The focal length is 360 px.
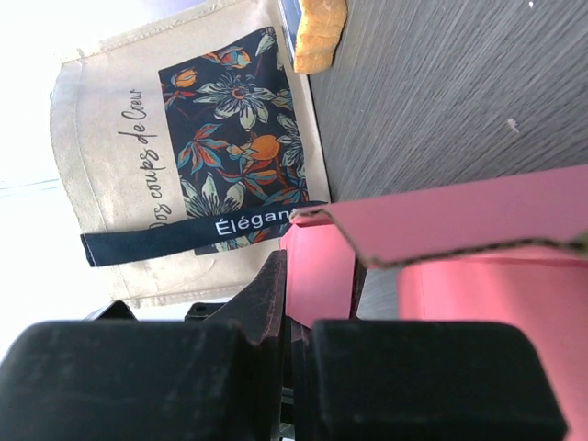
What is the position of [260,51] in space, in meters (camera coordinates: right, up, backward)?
(-0.037, 0.178, -0.379)

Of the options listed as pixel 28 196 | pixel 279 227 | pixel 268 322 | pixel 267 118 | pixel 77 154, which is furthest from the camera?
pixel 28 196

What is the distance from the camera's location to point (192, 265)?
385 mm

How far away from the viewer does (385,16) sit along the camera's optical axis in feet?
0.64

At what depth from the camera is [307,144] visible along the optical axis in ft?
1.30

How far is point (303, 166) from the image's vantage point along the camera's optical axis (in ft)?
1.32

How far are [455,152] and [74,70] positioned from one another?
40.3 cm

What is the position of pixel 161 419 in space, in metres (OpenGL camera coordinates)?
(-0.012, -0.017, -0.031)

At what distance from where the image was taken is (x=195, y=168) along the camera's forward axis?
14.05 inches

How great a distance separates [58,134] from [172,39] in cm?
16.2

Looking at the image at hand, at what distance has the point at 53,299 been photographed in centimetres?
80.3

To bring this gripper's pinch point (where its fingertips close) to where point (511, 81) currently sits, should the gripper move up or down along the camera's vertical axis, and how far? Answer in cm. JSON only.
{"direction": "up", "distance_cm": 6.4}

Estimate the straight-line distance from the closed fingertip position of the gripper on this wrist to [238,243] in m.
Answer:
0.24

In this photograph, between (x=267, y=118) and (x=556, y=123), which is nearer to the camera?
(x=556, y=123)

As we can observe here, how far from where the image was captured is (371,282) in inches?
12.30

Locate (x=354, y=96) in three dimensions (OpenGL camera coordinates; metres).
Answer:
(0.043, 0.092, -0.265)

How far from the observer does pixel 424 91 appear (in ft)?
0.56

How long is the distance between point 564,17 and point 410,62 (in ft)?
0.28

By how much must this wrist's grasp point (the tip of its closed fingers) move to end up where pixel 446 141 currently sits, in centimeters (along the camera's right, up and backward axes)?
(7.1, 5.4, -1.2)

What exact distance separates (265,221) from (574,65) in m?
0.31

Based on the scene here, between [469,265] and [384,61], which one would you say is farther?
[384,61]

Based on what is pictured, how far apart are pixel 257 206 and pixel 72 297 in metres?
0.66

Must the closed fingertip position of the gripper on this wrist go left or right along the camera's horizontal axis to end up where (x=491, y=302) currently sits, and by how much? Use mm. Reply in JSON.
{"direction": "right", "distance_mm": 83}

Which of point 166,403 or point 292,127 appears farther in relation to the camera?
point 292,127

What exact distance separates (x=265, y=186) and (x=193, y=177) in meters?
0.07

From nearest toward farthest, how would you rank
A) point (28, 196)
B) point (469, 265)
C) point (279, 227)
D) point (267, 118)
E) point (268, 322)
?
point (268, 322) → point (469, 265) → point (267, 118) → point (279, 227) → point (28, 196)

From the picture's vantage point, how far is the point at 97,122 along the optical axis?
33.2 cm
